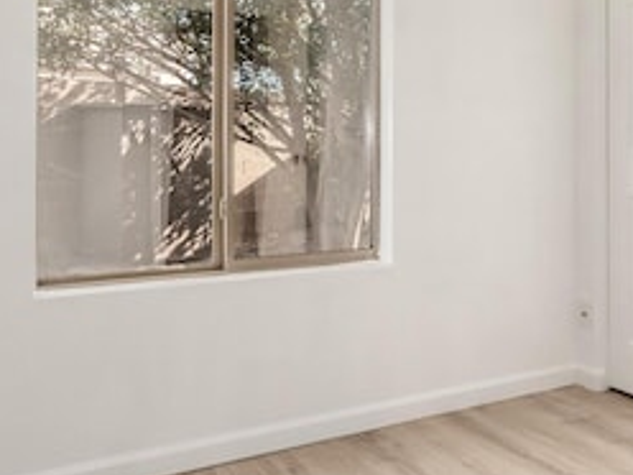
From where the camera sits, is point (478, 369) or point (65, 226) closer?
point (65, 226)

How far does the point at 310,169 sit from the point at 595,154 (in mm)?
1336

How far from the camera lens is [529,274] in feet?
11.5

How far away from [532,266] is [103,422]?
188 cm

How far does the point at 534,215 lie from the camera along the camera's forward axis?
348cm

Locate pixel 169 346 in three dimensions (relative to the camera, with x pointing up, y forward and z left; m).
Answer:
(-0.35, 2.77, 0.48)

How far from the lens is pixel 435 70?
10.3 feet

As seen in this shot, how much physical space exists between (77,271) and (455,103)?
160 cm

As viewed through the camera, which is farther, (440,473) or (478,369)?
(478,369)

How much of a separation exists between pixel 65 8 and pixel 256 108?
74cm

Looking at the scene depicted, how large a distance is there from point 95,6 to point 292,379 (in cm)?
149

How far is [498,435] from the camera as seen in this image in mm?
3084

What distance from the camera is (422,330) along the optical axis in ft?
10.7

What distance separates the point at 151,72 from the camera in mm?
2717

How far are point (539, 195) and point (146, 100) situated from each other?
178 cm

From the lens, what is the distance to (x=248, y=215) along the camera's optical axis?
2.95 metres

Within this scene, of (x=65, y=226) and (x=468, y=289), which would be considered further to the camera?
(x=468, y=289)

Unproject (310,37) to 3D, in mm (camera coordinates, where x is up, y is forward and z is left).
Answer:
(782, 2999, 19)

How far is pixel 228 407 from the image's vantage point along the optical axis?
2891 millimetres

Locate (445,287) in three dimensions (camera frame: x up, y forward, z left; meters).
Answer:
(-0.20, 3.29, -0.54)

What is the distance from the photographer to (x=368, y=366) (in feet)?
10.3
